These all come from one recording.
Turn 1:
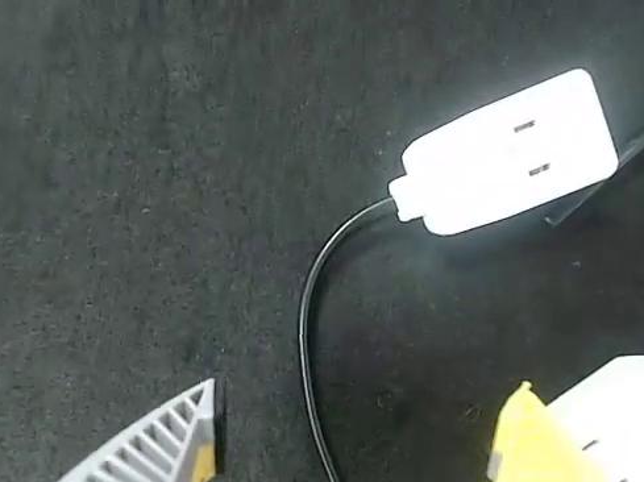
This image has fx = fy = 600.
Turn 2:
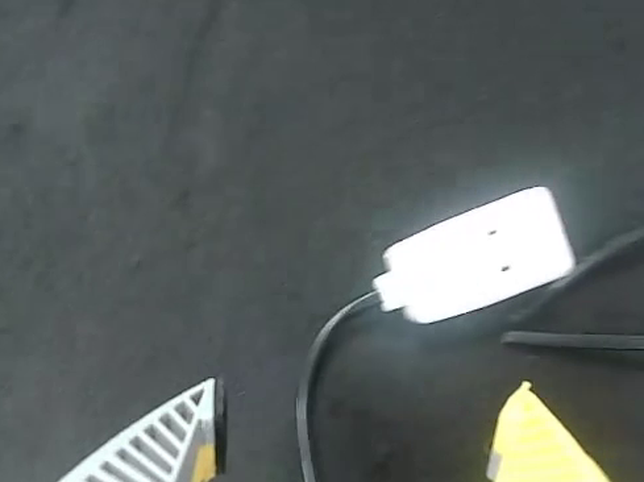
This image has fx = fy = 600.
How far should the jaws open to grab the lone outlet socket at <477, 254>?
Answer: Probably around 2.9 cm.
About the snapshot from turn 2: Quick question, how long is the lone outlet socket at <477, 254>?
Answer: Approximately 5.9 cm.
